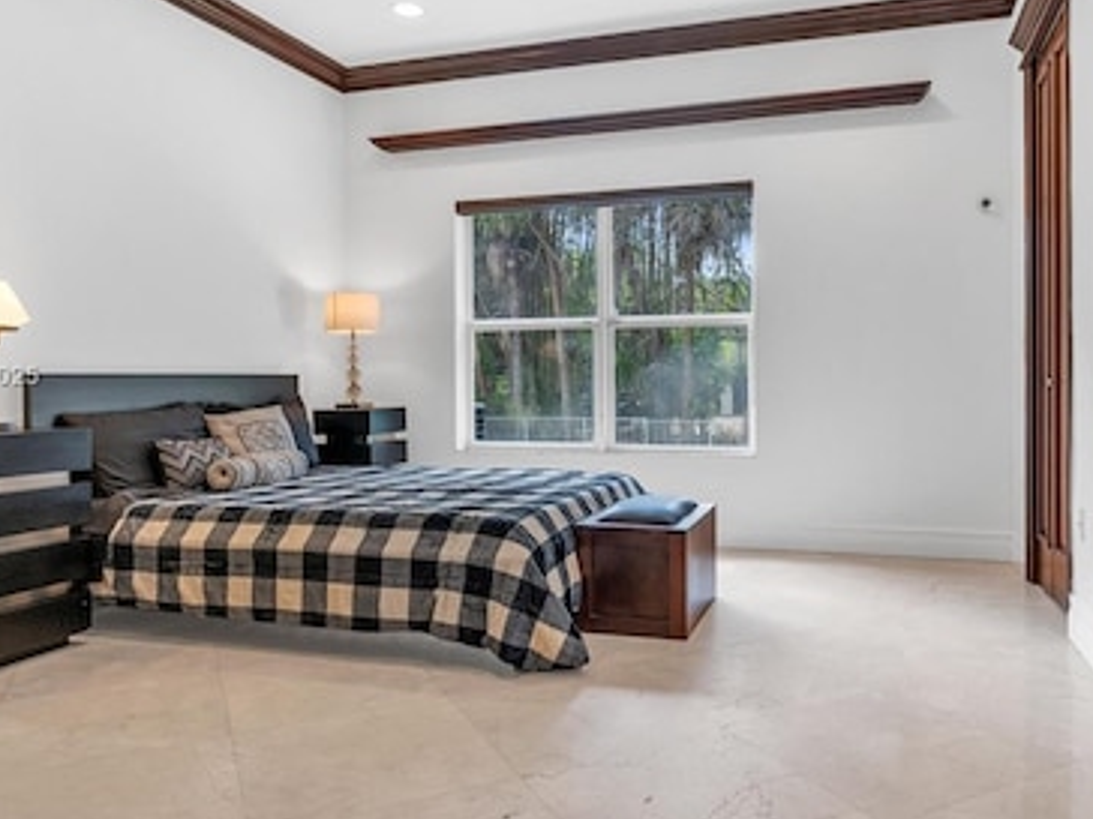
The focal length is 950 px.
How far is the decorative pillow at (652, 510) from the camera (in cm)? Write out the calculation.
Edge pixels: (593, 520), (698, 504)
Actual size ≈ 40.3 cm
Size in the image = √((698 − 593)² + (520 − 504)²) = 106 px
Depth = focal length × actual size ÷ size in the image = 950 × 40.3 ÷ 106 = 361.2 cm
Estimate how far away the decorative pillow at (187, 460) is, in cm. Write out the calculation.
Edge pixels: (155, 455), (230, 455)
Actual size ≈ 31.4 cm
Size in the image = 230 − 155 = 75 px
Depth = focal length × actual size ÷ size in the image = 950 × 31.4 ÷ 75 = 397.7 cm
